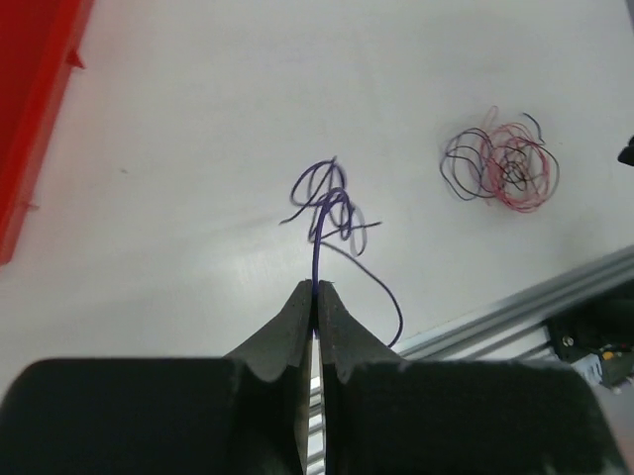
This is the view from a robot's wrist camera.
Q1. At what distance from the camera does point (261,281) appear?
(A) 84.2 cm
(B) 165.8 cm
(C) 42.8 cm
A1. (C) 42.8 cm

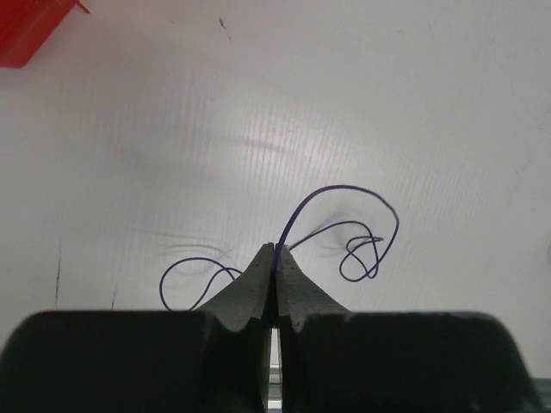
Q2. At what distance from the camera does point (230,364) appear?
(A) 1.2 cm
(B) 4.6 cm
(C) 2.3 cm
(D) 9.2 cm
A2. (B) 4.6 cm

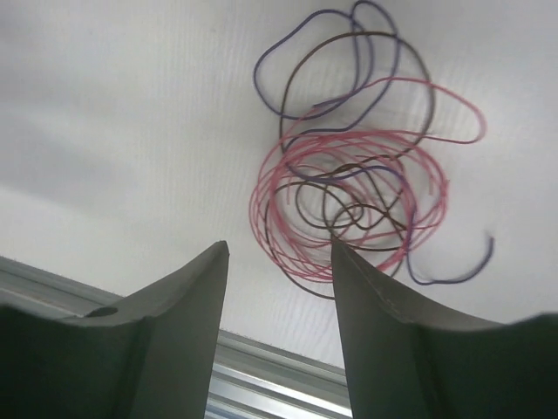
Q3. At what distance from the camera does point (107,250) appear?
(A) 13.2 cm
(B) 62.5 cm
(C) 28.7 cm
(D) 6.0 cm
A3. (C) 28.7 cm

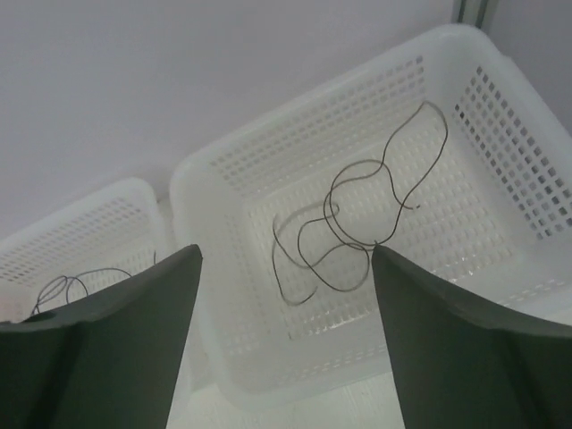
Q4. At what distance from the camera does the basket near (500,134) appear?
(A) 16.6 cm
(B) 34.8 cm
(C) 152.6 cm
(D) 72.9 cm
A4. (B) 34.8 cm

